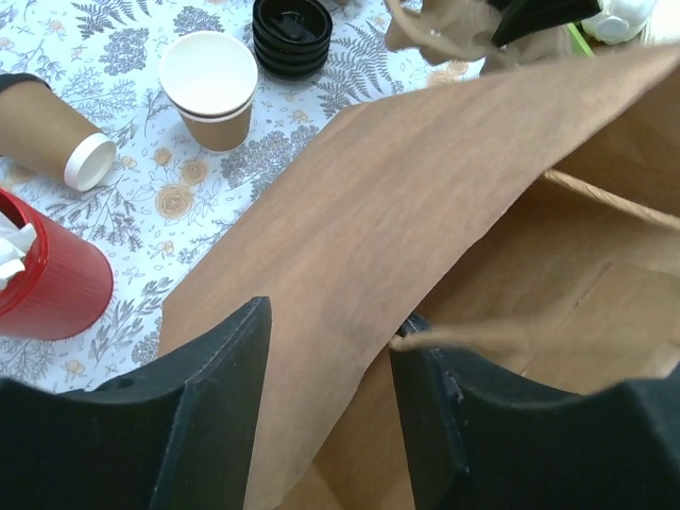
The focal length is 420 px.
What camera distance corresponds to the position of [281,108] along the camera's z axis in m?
0.499

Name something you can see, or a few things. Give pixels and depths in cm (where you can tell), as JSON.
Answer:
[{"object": "brown paper bag", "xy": [425, 191]}, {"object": "takeout coffee cup", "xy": [209, 85], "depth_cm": 38.0}, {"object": "brown-sleeved cup", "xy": [47, 133], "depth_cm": 37.9}]

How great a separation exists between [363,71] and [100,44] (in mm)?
317

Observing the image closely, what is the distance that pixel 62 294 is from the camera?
0.329 meters

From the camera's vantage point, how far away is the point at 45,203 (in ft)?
1.424

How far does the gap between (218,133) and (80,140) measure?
0.420 feet

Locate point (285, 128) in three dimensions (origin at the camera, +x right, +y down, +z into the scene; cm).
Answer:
(-5.5, -15.5, 49.4)

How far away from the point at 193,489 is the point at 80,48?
56.7cm

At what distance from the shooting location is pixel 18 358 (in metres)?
0.397

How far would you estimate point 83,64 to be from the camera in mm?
477

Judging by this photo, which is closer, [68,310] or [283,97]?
[68,310]

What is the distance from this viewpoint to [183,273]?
0.437 metres

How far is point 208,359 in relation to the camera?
8.8 cm

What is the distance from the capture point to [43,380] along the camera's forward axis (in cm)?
39.5

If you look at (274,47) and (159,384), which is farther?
(274,47)

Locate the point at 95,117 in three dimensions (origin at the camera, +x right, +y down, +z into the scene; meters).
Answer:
(-0.266, -0.159, 0.463)

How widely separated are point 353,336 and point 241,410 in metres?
0.044

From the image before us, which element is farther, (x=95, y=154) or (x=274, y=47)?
(x=274, y=47)
